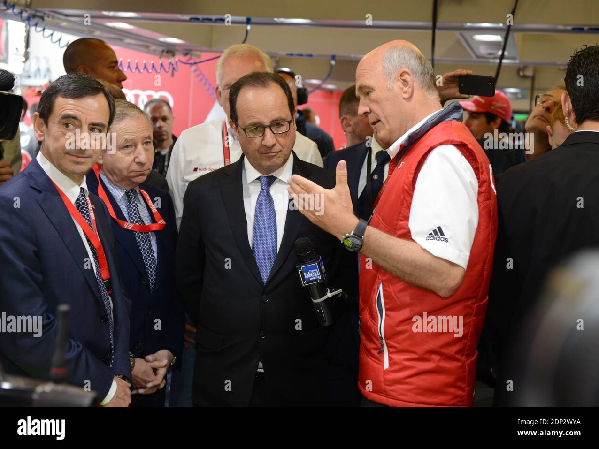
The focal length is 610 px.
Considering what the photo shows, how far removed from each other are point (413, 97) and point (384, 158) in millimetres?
698

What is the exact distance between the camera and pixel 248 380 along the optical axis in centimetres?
212

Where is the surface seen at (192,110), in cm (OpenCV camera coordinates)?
(-111, -118, 635)

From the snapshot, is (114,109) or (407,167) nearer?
(407,167)

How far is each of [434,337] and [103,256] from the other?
41.4 inches

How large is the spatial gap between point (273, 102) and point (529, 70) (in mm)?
5115

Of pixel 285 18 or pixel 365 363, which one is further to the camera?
pixel 285 18

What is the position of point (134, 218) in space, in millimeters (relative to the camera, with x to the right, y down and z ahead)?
(-656, -22, 2429)

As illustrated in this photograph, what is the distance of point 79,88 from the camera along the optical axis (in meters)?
1.93

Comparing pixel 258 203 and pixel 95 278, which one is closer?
pixel 95 278

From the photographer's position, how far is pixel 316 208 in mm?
1779

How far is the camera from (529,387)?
5.93 feet

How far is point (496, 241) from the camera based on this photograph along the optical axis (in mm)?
1985

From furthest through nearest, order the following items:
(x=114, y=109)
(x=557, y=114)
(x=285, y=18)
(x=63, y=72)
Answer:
(x=63, y=72), (x=285, y=18), (x=557, y=114), (x=114, y=109)

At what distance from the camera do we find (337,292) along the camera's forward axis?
2014mm

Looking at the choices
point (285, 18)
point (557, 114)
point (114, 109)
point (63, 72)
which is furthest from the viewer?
point (63, 72)

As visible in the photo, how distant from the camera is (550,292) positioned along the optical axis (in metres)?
1.80

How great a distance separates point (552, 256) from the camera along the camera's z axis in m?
1.81

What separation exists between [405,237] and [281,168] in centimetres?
72

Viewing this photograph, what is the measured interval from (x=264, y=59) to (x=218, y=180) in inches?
41.7

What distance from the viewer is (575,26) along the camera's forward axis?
310 cm

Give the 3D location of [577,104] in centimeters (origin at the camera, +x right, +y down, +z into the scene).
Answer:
(85, -37, 188)

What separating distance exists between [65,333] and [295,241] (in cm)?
119
